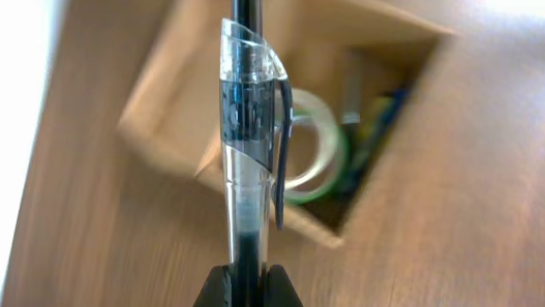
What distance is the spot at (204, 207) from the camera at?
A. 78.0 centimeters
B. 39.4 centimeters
B
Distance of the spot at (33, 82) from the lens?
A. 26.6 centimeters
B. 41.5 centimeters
B
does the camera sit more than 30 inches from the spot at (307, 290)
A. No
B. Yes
A
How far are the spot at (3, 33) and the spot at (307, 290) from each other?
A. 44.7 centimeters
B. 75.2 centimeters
A
